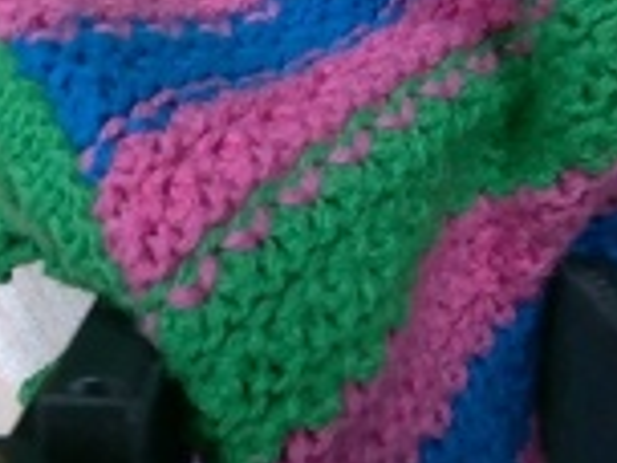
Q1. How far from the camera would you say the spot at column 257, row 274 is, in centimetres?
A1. Estimated at 7.5 centimetres.

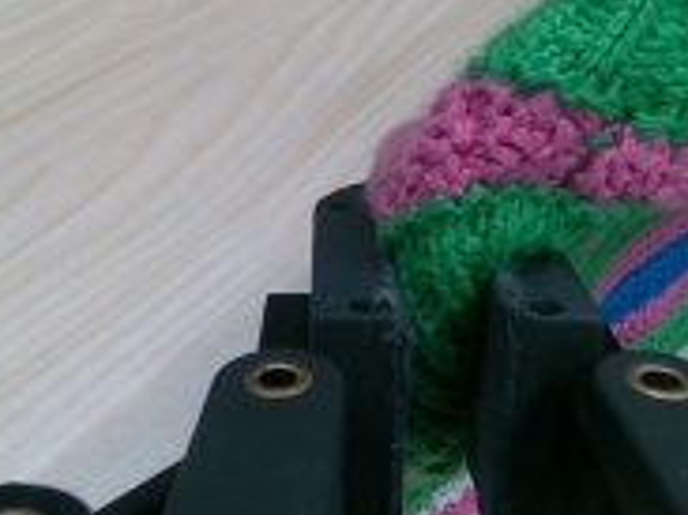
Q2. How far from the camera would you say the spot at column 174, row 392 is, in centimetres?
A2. Estimated at 22.8 centimetres.

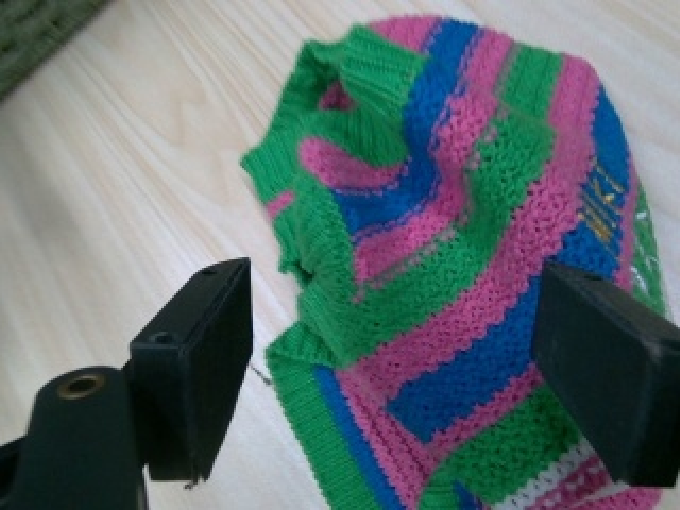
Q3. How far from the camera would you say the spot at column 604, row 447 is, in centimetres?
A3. Estimated at 7.3 centimetres.

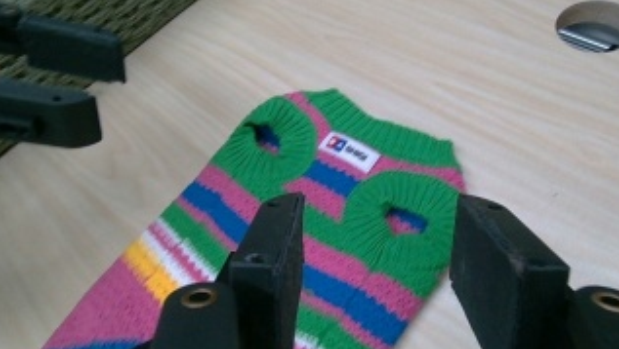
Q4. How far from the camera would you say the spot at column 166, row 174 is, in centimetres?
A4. Estimated at 30.1 centimetres.

